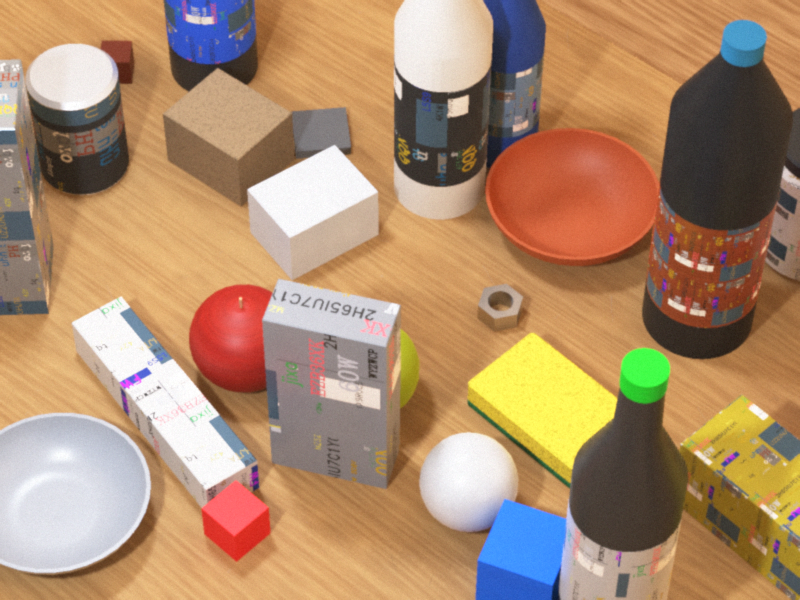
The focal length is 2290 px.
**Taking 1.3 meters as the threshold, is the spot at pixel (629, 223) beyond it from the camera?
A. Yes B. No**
A

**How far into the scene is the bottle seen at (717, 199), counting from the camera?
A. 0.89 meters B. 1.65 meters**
B

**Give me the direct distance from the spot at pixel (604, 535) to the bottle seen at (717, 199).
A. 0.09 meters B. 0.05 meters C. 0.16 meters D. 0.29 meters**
D

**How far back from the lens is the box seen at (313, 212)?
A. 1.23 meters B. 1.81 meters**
B

